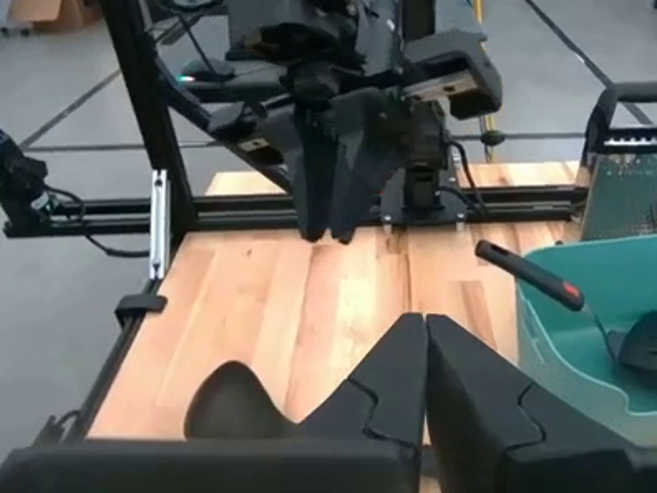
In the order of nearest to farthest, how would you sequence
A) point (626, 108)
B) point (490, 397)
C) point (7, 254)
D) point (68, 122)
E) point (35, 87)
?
point (490, 397)
point (626, 108)
point (7, 254)
point (68, 122)
point (35, 87)

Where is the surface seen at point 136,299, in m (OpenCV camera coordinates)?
(-0.245, 0.069, 0.720)

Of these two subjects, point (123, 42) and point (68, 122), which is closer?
point (123, 42)

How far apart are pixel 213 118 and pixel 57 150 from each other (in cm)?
331.0

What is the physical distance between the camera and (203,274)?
762 millimetres

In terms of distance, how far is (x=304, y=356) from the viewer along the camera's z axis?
2.030ft

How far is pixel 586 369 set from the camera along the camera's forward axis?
0.544 m

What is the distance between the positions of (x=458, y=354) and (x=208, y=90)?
47.68 inches

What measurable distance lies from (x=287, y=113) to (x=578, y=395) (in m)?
0.326

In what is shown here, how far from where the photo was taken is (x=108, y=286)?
218.5 cm

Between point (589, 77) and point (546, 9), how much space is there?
192.9 centimetres

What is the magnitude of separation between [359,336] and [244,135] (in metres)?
0.342

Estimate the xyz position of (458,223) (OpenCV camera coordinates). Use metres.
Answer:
(0.195, -0.034, 0.785)

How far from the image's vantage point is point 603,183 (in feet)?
1.994

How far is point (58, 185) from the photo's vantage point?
2922 millimetres

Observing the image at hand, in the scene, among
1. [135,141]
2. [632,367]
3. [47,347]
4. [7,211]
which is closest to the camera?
[632,367]

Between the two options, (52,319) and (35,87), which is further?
(35,87)

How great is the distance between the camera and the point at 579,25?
15.322 ft

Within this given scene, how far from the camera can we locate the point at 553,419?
0.062 m

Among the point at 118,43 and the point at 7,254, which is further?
the point at 7,254

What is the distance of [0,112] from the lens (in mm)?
3898

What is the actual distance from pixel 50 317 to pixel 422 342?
224.1cm

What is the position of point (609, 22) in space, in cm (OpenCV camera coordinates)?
(255.7, -203.8, 462.3)
